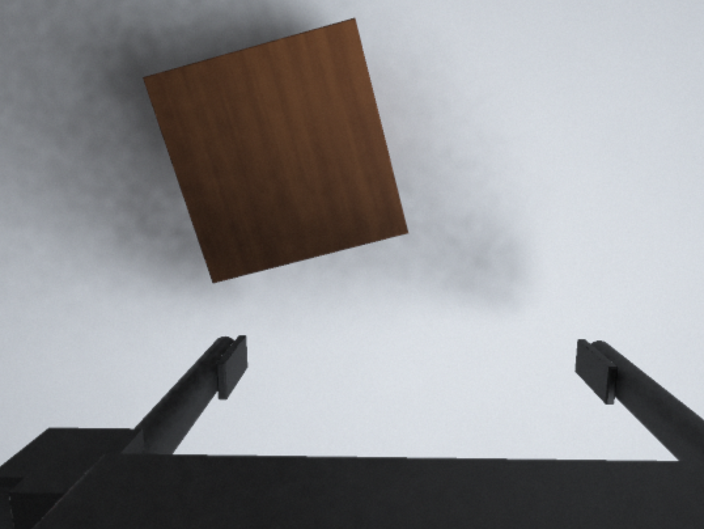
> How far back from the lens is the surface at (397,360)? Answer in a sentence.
From the look of it, the surface at (397,360) is 19.4 cm from the camera.
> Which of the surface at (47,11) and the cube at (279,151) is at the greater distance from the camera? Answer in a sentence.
Between the cube at (279,151) and the surface at (47,11), the one that lies farther from the camera is the surface at (47,11).
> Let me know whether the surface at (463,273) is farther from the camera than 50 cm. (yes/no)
No.
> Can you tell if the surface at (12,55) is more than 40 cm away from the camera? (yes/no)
No.
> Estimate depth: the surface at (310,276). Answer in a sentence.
The camera sees the surface at (310,276) at a depth of 18.8 cm.
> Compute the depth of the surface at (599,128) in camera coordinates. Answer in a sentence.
The camera's distance to the surface at (599,128) comes out to 17.2 cm.
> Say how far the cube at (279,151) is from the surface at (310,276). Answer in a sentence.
The cube at (279,151) and the surface at (310,276) are 7.0 cm apart.
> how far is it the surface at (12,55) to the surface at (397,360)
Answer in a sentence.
The straight-line distance between the surface at (12,55) and the surface at (397,360) is 17.1 cm.
